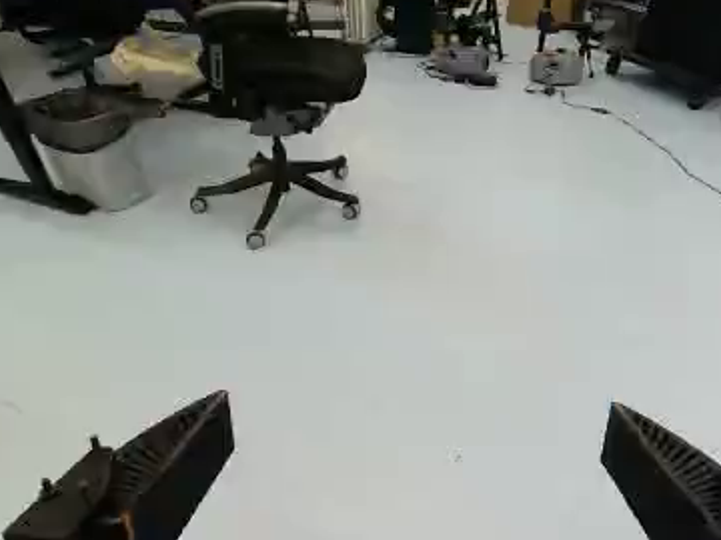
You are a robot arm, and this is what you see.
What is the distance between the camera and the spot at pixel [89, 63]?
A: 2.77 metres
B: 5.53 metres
A: 2.77 metres
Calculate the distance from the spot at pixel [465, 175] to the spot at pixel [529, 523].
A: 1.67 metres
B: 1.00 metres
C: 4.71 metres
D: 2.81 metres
A: 1.67 metres
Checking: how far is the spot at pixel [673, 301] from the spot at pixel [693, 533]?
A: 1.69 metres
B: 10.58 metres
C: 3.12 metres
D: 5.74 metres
A: 1.69 metres
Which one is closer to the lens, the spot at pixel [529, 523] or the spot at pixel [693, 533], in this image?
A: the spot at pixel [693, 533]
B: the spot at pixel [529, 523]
A: the spot at pixel [693, 533]
